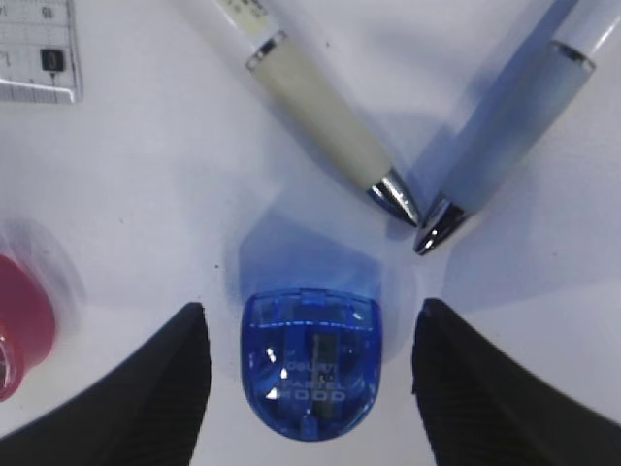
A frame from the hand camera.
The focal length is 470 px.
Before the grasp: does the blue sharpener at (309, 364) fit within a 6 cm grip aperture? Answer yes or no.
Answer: yes
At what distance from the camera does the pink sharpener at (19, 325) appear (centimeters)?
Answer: 12.7
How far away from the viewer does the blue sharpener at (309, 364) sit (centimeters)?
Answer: 12.1
